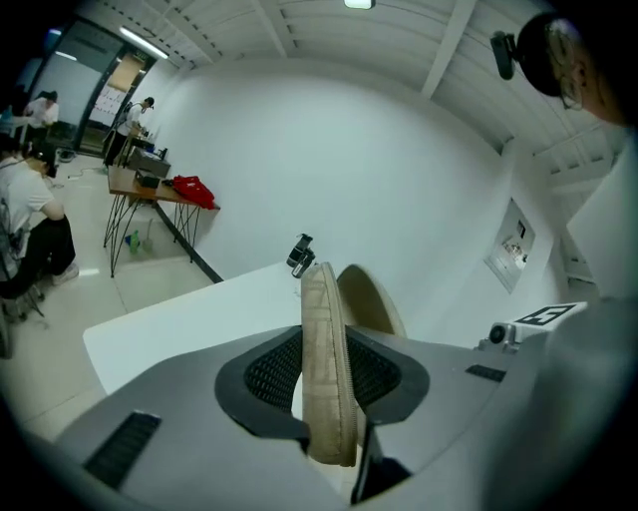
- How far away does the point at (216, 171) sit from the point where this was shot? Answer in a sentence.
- In camera coordinates, the point at (216, 171) has a depth of 129 cm.
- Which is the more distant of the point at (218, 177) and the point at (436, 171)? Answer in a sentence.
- Between the point at (218, 177) and the point at (436, 171), the more distant from the lens is the point at (218, 177).
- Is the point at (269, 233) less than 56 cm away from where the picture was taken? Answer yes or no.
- No
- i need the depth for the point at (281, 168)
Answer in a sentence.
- The point at (281, 168) lies at roughly 115 cm from the camera.
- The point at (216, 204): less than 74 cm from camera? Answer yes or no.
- No
